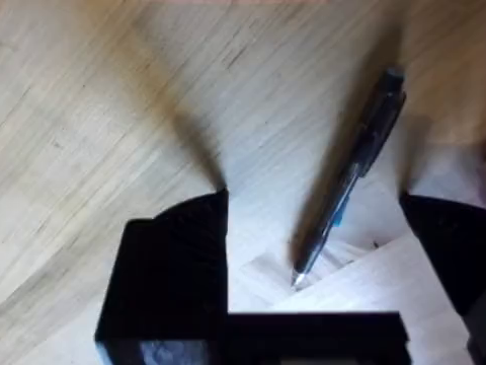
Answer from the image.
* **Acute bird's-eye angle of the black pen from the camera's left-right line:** 77 degrees
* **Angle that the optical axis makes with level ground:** 57 degrees
